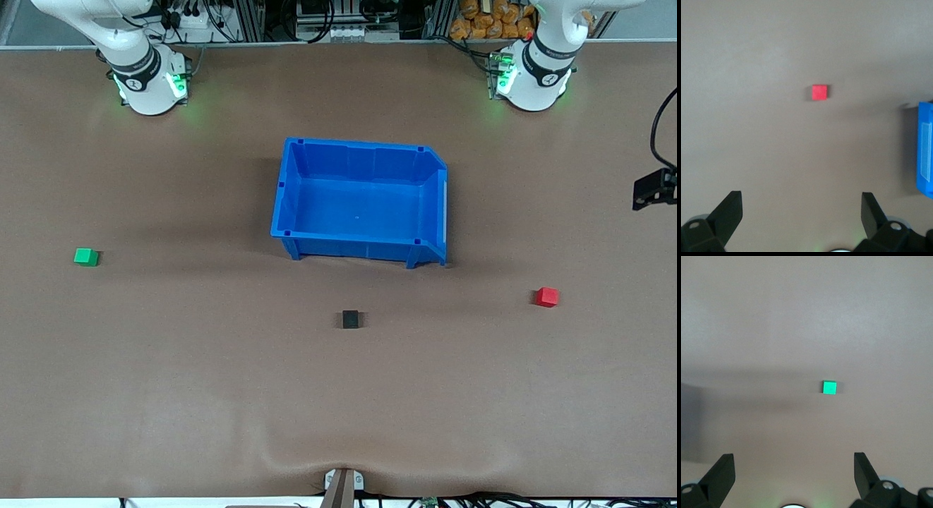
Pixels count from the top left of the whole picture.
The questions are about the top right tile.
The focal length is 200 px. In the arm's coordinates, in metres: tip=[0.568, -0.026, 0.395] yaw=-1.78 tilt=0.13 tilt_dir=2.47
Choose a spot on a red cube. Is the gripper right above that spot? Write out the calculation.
Red cube: at (819, 93)
Going straight down, the gripper lands at: (818, 123)
Error right in the picture: about 0.005 m
Error up in the picture: about 0.077 m
Picture right, in the arm's axes = (cos(yaw), sin(yaw)) = (cos(-1.78), sin(-1.78)) = (-0.208, -0.978)
Picture up, in the arm's axes = (-sin(yaw), cos(yaw)) = (0.978, -0.208)
Move = error right * picture right + error up * picture up = 0.005 * (-0.208, -0.978) + 0.077 * (0.978, -0.208) = (0.074, -0.021) m
Target = tip + move = (0.568, -0.026) + (0.074, -0.021) = (0.642, -0.047) m
Length of the move = sqrt(0.074^2 + (-0.021)^2) = 0.077 m
Lined up (within 0.02 m)? 0.077 >= 0.02, so no
